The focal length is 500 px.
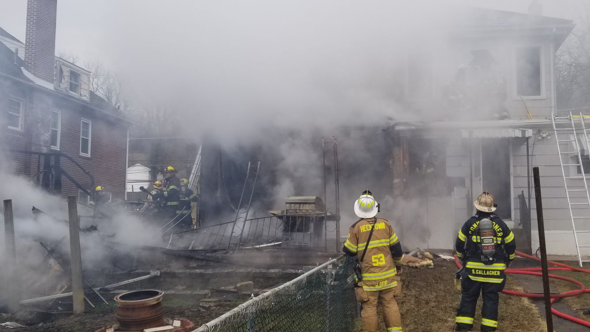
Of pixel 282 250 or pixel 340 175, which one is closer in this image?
pixel 282 250

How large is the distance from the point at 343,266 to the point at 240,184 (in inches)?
293

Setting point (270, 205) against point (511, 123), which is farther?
point (270, 205)

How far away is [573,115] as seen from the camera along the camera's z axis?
36.5ft

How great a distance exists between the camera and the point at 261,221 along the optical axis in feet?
38.1

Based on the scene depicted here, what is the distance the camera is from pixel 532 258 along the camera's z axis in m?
8.79

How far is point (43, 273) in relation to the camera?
25.2 feet

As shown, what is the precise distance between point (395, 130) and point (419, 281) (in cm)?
379

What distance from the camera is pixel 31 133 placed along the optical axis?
14922 mm

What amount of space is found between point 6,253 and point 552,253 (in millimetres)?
9840

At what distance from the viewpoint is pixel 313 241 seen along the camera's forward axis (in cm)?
1051

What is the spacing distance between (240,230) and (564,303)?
721cm

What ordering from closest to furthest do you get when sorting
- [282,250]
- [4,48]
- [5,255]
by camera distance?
[5,255] → [282,250] → [4,48]

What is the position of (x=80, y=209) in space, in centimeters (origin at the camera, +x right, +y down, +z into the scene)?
(-482, 99, 1179)

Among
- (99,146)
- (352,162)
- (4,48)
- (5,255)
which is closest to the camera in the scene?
(5,255)

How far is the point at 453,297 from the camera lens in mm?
6550

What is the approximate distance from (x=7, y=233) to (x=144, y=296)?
7.49ft

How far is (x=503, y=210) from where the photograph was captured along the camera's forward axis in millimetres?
10918

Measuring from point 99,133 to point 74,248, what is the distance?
13.1m

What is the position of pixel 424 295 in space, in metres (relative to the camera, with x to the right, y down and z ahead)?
(1.77, 1.76, 6.61)

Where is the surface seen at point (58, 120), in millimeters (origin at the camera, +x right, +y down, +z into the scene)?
(-7395, -1453, 16431)

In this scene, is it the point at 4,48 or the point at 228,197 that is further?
the point at 4,48

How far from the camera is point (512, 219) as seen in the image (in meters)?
10.5
